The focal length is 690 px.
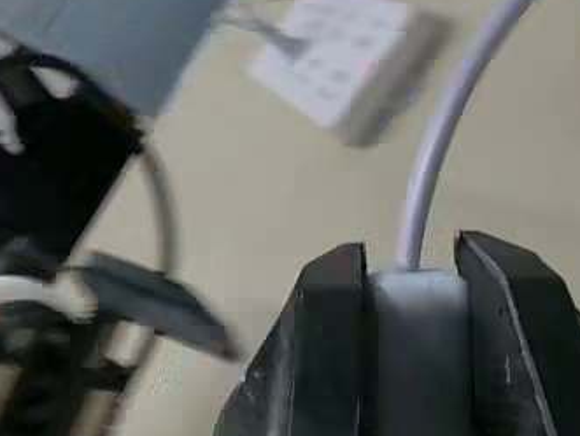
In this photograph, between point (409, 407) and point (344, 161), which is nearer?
point (409, 407)

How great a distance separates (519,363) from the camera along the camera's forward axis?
0.221 feet

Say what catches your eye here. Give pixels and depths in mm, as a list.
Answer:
- switch [421,359]: 85 mm

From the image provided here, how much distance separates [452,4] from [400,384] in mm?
362

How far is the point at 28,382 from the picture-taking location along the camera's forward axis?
0.242 m

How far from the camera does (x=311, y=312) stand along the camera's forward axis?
7.3 cm

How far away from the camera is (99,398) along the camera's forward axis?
9.79 inches

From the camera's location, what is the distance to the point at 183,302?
203 mm

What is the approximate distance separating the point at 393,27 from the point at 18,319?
24.9 cm

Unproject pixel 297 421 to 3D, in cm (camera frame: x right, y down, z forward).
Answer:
(0.1, 1.8, 6.2)

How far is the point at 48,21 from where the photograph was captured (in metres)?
1.235

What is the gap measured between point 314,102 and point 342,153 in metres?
0.035

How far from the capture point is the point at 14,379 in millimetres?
240

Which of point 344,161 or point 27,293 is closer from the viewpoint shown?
point 27,293

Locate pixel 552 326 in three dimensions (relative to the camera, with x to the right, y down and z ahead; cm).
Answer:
(2.7, 1.1, 6.8)

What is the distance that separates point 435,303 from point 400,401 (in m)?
0.013

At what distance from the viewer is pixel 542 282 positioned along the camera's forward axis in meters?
0.074

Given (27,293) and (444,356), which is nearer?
(444,356)
